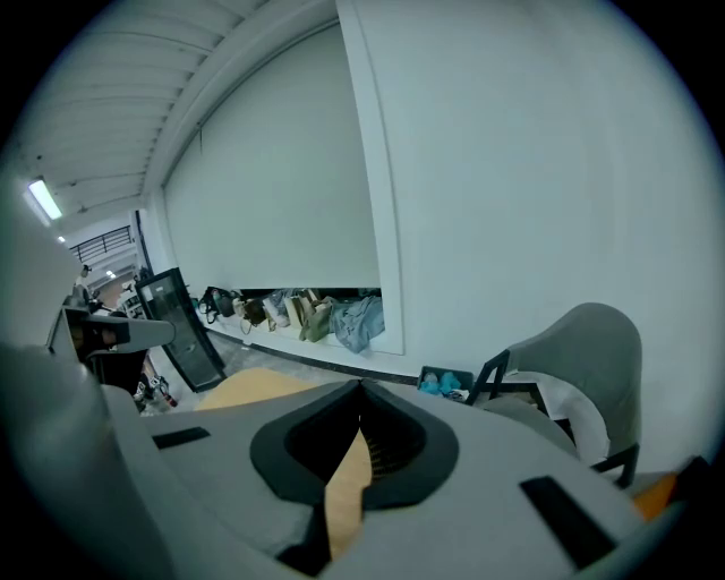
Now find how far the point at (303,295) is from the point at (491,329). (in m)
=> 1.139 m
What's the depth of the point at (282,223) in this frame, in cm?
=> 110.7 cm
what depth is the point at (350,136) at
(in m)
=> 0.741 m
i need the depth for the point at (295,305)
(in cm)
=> 112.5 cm
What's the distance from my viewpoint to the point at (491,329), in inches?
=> 28.0 in
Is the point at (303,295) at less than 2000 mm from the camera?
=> yes
